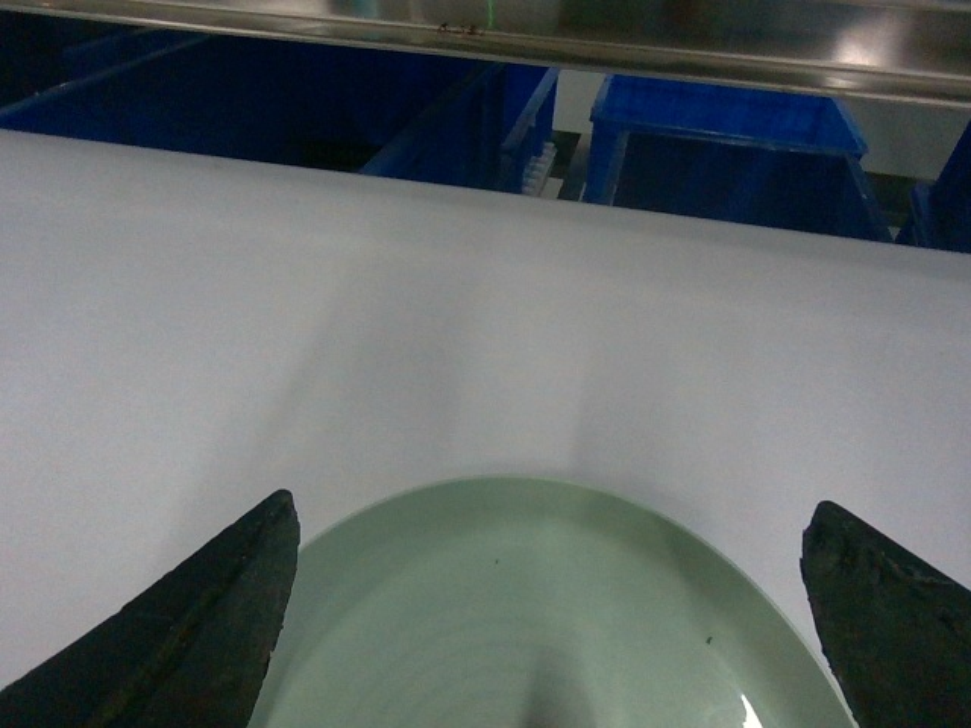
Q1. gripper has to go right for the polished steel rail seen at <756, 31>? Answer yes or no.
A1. Yes

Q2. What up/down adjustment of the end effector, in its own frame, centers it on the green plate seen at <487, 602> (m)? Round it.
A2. Down: 0.08 m

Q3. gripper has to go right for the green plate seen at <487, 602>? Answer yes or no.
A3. No

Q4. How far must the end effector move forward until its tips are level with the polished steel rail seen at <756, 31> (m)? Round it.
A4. Around 0.19 m

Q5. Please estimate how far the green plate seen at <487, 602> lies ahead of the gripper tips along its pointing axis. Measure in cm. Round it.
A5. Around 5 cm

